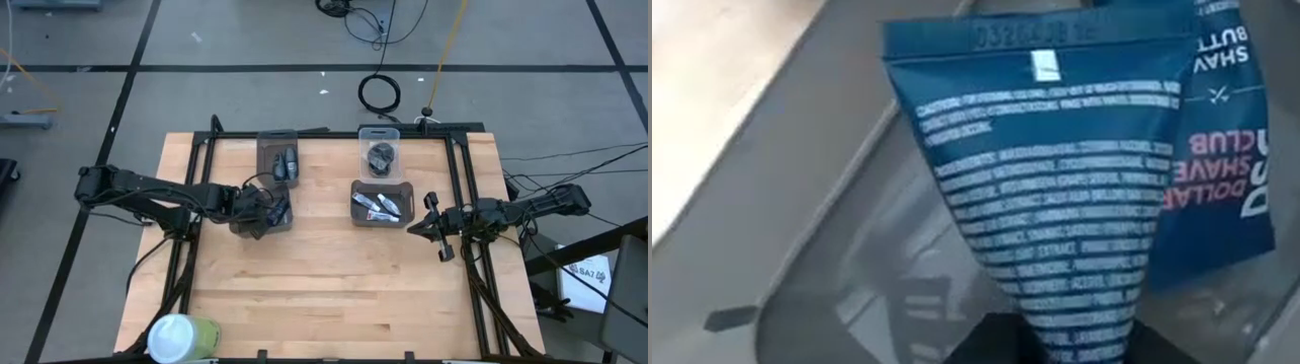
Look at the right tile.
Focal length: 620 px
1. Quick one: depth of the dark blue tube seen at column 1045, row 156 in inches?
about 3in
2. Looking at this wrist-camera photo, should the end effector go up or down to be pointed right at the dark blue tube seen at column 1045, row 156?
up
